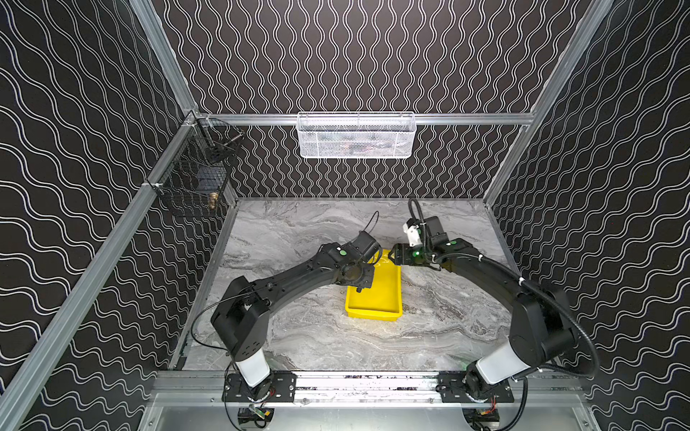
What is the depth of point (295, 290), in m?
0.508
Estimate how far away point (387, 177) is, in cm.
118.6
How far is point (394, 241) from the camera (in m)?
1.080
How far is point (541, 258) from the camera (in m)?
0.922
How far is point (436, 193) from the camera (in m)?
1.251
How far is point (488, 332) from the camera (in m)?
0.858
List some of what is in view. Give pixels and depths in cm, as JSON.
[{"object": "aluminium corner post", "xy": [529, 132], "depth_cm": 97.2}]
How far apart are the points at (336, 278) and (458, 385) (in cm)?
50.4
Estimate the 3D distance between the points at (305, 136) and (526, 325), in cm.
76.0
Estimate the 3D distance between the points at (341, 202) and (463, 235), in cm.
53.7
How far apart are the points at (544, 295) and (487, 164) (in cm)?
81.4
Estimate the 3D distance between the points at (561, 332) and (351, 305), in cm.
57.7
